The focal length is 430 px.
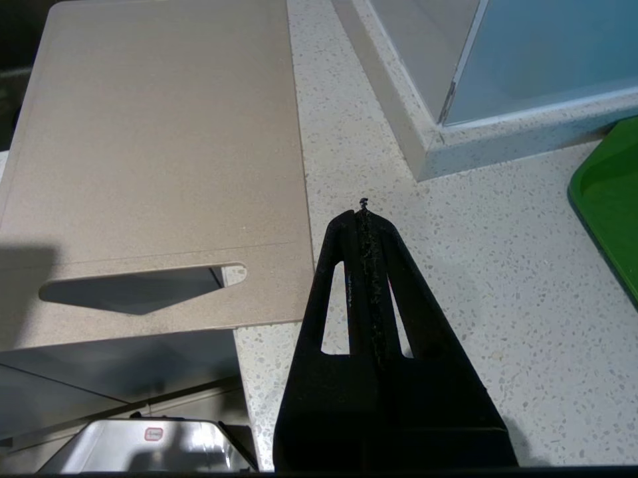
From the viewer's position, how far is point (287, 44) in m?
0.445

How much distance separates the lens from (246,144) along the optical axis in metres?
0.380

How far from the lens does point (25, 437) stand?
984mm

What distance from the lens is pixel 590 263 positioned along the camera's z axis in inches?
12.39

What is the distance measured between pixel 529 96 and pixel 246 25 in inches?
11.73

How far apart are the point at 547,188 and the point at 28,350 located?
16.52 inches

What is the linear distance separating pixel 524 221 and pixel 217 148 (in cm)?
26.6

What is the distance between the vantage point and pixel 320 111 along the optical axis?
0.407 metres

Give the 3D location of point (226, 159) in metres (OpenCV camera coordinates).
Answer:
(-0.081, -0.069, 0.372)

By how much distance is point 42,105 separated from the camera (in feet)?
1.348

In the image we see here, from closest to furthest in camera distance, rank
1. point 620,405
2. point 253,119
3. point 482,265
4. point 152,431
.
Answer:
point 620,405 → point 482,265 → point 253,119 → point 152,431

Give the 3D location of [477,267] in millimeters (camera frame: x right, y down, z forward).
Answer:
(117, 21, 319)

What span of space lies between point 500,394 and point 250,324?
166mm

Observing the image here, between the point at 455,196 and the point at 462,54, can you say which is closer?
the point at 462,54

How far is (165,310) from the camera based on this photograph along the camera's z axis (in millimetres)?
294

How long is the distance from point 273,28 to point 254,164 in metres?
0.184

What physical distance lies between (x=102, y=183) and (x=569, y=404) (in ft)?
1.258

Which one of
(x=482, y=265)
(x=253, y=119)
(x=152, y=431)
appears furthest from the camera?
(x=152, y=431)

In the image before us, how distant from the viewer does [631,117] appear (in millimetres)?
360

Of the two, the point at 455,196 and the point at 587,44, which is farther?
the point at 455,196

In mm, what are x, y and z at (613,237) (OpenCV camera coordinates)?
(229, -1, 331)

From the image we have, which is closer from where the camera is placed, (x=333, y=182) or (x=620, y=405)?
(x=620, y=405)

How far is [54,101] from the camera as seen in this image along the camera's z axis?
41.2 cm
